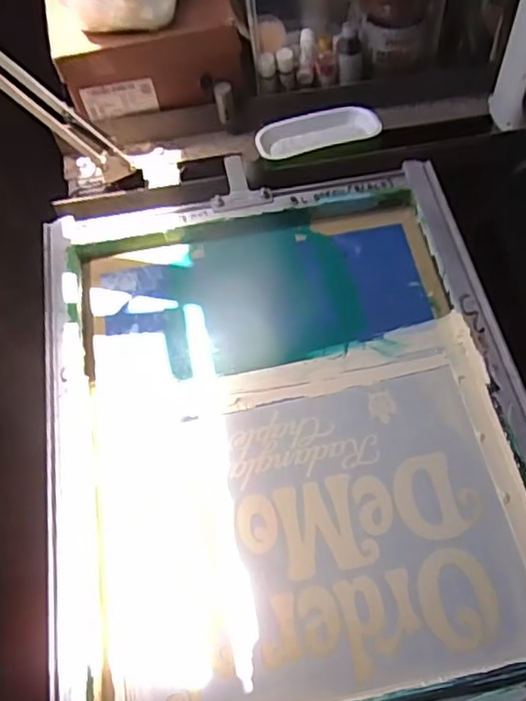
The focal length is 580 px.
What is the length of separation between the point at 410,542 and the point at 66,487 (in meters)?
0.373

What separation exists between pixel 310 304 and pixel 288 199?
16.9 centimetres

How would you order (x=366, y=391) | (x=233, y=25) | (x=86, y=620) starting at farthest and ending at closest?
(x=233, y=25) > (x=366, y=391) > (x=86, y=620)

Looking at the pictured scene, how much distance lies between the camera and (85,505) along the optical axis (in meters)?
0.627

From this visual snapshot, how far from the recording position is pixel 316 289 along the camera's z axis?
2.586 ft

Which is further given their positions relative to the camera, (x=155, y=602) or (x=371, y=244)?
(x=371, y=244)

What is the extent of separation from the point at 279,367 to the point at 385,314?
156 millimetres

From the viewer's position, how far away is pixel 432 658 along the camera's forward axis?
50.1 centimetres

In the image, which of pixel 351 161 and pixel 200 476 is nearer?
pixel 200 476

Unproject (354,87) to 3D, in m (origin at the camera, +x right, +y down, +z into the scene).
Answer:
(0.150, -0.402, 0.987)

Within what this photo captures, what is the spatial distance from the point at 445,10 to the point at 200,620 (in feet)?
3.073

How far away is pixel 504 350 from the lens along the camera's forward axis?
67.3cm

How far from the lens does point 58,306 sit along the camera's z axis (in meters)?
0.783

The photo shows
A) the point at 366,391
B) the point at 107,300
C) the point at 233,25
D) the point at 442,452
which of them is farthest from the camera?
the point at 233,25

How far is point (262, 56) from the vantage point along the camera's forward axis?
937mm

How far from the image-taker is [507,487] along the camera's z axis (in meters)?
0.588

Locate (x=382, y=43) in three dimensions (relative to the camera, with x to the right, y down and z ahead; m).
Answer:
(0.184, -0.445, 0.939)

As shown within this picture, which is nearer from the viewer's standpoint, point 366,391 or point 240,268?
point 366,391

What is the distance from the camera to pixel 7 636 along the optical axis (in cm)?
88.2

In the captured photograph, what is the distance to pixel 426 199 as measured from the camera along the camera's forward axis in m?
0.829

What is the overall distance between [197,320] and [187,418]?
0.140m

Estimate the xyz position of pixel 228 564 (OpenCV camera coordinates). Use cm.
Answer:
(-3.7, 22.7, 59.1)

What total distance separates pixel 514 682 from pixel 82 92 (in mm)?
940
